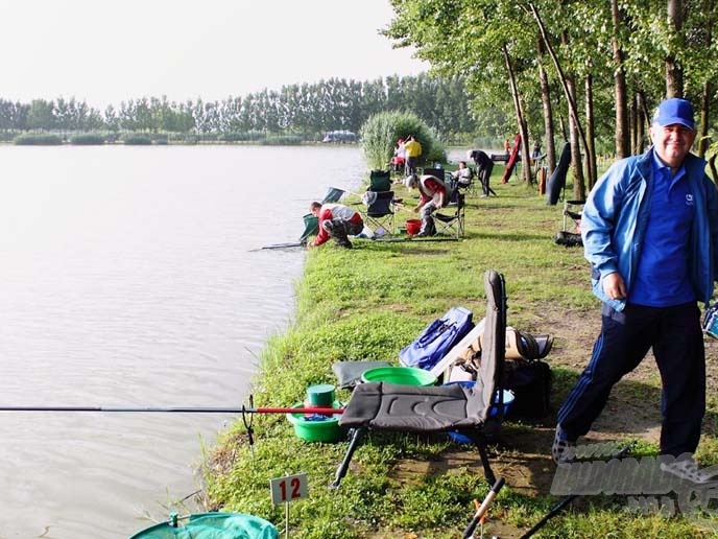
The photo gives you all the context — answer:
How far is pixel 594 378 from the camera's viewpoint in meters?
3.72

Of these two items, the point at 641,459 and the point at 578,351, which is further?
the point at 578,351

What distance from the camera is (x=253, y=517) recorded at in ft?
10.4

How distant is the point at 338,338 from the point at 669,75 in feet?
18.2

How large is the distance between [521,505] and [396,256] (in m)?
7.59

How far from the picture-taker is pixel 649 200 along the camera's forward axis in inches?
137

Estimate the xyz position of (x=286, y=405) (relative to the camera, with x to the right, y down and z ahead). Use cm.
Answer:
(-48, 91, 510)

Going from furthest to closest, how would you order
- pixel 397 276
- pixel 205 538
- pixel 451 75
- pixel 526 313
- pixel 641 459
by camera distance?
pixel 451 75, pixel 397 276, pixel 526 313, pixel 641 459, pixel 205 538

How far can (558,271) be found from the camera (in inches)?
377

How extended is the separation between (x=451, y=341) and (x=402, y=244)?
6849 mm

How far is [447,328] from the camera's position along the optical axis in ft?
18.7

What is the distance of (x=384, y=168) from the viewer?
99.7 ft

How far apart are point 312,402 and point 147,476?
1.13m

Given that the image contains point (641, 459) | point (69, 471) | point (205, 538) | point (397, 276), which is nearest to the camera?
point (205, 538)

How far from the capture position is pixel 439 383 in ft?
16.8

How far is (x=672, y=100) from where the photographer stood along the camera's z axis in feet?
11.3

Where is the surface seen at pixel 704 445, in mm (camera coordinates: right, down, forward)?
(1899, 965, 4183)

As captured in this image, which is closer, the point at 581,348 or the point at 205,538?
the point at 205,538

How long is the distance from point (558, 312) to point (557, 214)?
8693 mm

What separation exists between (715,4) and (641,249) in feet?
32.1

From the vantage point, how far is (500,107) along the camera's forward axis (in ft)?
96.2

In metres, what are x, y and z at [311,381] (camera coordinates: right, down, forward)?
(-0.34, 0.81, 5.52)

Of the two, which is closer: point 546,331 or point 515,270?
point 546,331
